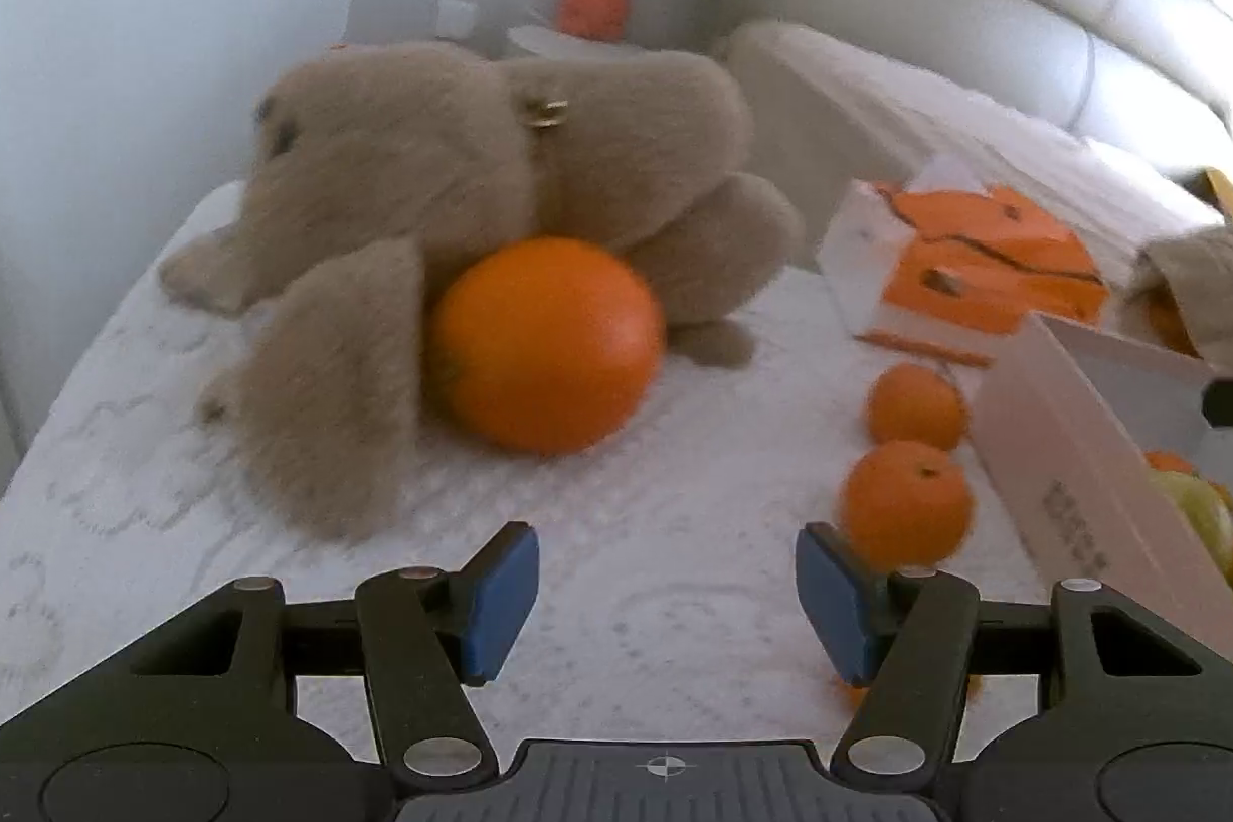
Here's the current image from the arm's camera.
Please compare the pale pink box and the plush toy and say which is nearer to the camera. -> the plush toy
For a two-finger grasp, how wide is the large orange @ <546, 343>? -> 7.0 centimeters
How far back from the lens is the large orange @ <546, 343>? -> 22.0 centimeters
